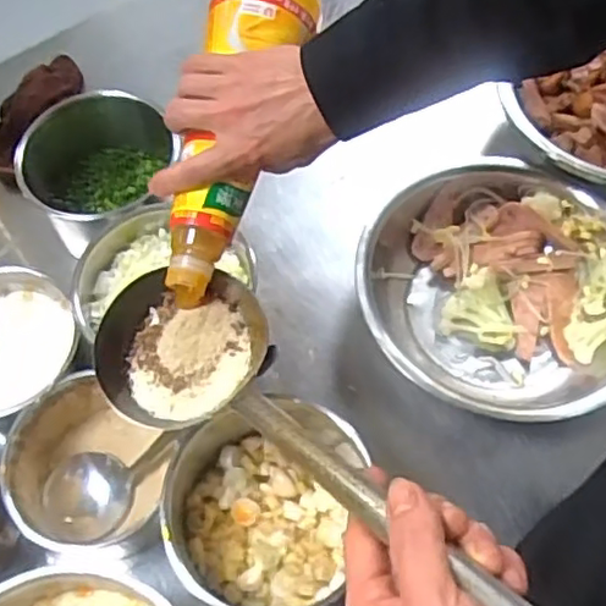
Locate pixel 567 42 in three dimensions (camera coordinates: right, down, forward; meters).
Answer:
(0.160, -0.159, 0.434)

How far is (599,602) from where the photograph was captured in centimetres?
41.4

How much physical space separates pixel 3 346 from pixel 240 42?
13.86 inches

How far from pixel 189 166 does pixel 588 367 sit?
1.317ft

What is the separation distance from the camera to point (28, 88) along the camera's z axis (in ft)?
2.67

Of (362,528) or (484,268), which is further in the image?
(484,268)

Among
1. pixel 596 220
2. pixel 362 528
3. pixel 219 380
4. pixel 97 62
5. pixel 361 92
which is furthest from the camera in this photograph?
pixel 97 62

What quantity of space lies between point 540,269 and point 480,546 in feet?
1.36

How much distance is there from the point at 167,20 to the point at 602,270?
57.5cm

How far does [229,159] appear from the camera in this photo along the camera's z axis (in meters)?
0.49

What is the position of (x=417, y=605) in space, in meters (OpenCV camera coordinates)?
(0.045, 0.120, 0.315)

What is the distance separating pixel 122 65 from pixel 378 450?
1.845 feet

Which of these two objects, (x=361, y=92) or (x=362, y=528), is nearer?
(x=362, y=528)

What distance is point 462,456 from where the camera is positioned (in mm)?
672

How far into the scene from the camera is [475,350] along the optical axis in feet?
2.29

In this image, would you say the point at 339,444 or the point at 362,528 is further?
the point at 339,444

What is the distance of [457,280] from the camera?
0.73 metres

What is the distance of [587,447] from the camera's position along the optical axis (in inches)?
26.01

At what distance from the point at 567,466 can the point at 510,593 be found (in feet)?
1.18

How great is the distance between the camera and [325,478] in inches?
15.68

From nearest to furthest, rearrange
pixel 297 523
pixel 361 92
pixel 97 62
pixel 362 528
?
pixel 362 528
pixel 361 92
pixel 297 523
pixel 97 62

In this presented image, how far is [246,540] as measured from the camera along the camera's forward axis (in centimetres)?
60.4

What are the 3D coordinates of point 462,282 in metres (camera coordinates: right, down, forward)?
(0.151, -0.023, 0.709)
